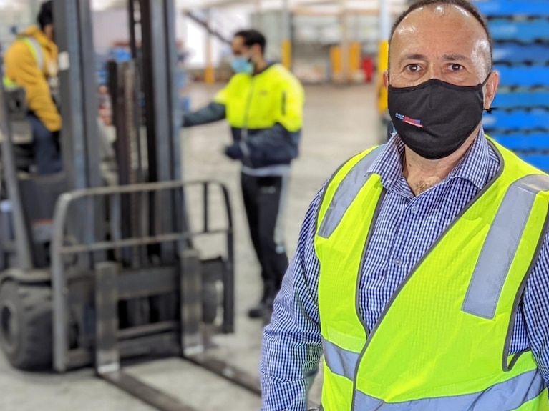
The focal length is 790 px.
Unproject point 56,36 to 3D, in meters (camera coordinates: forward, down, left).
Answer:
(4.51, -0.97, 1.24)

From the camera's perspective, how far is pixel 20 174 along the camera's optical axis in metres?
5.13

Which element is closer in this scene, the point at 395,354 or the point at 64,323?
the point at 395,354

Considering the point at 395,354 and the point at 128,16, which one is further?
the point at 128,16

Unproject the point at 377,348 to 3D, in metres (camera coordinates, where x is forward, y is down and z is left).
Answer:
(1.44, 0.26, -0.19)

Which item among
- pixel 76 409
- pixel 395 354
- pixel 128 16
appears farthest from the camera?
pixel 128 16

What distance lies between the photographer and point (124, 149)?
185 inches

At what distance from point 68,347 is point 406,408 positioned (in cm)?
346

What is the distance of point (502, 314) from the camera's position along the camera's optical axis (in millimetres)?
1352

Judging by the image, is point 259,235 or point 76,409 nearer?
point 76,409

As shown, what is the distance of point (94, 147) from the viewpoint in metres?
4.62

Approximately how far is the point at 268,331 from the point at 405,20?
713 millimetres

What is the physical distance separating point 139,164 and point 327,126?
12.4 metres

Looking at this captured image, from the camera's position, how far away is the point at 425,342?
4.59 ft

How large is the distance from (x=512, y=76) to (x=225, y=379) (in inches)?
109

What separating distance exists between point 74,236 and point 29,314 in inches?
21.1

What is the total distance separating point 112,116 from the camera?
4777 millimetres

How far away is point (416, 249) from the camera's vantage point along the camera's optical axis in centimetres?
143

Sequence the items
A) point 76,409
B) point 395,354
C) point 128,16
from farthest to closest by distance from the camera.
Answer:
point 128,16, point 76,409, point 395,354

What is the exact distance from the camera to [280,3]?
3550 cm

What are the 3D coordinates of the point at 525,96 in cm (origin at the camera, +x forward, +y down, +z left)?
(544, -75, -172)

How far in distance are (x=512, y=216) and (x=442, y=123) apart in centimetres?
25

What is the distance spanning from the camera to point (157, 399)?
4207mm
